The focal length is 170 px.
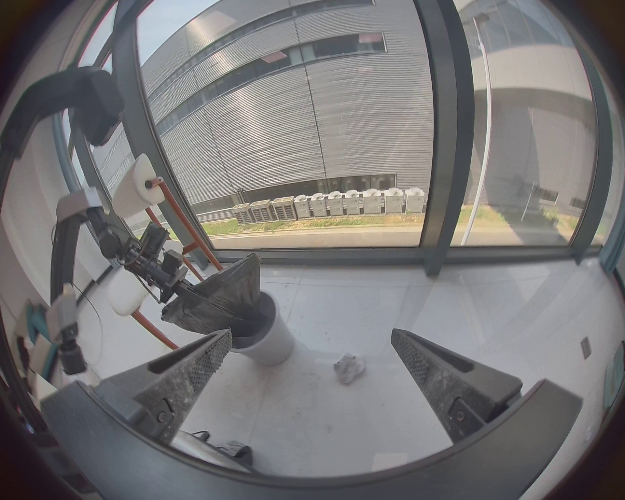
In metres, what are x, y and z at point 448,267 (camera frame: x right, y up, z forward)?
(0.717, -0.085, 0.739)

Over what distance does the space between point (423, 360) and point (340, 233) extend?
0.851 m

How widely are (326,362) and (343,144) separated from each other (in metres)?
0.845

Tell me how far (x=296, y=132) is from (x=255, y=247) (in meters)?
0.742

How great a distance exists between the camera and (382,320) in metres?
0.628

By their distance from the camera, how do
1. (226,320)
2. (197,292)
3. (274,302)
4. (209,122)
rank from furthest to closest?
(209,122) > (274,302) > (226,320) > (197,292)

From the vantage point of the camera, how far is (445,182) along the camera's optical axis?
49.6cm

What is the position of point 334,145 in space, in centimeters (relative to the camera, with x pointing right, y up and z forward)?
(9.3, 43.2, 62.1)

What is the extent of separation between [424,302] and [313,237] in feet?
2.127

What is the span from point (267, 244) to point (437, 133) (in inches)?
41.19

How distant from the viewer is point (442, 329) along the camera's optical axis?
52.6 cm

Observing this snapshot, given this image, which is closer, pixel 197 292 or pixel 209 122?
pixel 197 292

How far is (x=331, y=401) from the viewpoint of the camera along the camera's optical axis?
0.439 meters

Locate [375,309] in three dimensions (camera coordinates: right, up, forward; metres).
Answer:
(0.272, -0.250, 0.674)

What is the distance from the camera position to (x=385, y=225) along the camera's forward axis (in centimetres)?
80.2

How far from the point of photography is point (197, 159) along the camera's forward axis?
2.509ft

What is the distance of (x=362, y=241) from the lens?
89.1cm

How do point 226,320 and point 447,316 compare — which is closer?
point 226,320

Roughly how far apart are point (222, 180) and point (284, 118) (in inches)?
18.90

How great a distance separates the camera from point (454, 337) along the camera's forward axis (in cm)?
48.3

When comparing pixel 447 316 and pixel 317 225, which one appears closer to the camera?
pixel 447 316

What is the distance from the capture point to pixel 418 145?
537 mm

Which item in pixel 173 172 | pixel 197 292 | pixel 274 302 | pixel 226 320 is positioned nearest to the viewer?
pixel 197 292
